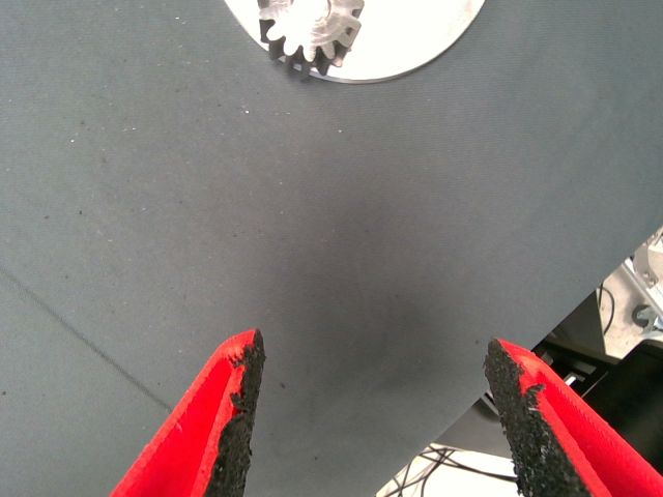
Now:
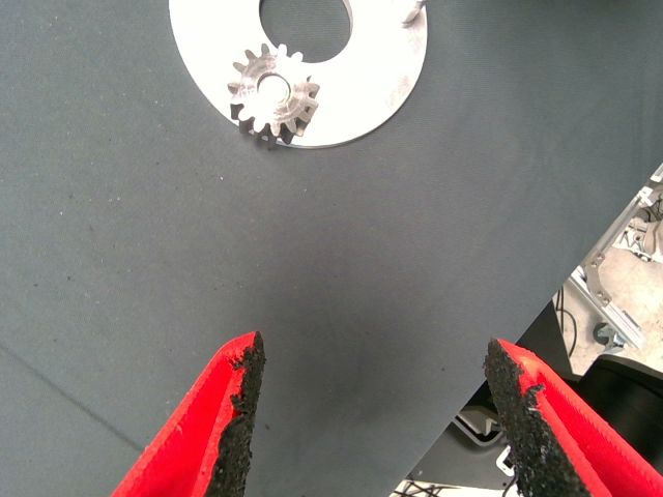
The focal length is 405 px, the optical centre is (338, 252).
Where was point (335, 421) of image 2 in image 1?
[354, 386]
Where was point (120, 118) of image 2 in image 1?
[137, 35]
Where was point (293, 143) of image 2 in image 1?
[330, 75]
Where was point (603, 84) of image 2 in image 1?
out of view
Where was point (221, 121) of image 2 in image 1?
[249, 44]
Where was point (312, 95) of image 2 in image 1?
[355, 14]
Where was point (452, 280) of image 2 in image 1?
[497, 245]
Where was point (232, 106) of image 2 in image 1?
[261, 22]
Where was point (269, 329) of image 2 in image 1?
[290, 284]
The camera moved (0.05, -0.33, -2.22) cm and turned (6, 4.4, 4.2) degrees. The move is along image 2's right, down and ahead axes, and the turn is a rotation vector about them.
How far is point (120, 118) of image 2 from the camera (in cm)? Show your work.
In image 1: (137, 35)
Lens distortion: small
Without the rotation = (137, 35) rotated by (-6, -4.4, -4.2) degrees = (93, 95)
Parallax in x = 93 − 120 = -27 px
Pixels from centre = 93 − 338 = -245 px
Depth = (focal length × move right − pixels from centre × move ahead) / parallax = (405 × 0.05 − (-245) × (-2.22)) / (-27) = (20.25 − 543.9) / (-27) = -523.65 / (-27) = 19.4 cm
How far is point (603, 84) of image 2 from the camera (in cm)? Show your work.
In image 1: out of view, so can't triangulate
Estimated depth ≈ 26.2 cm
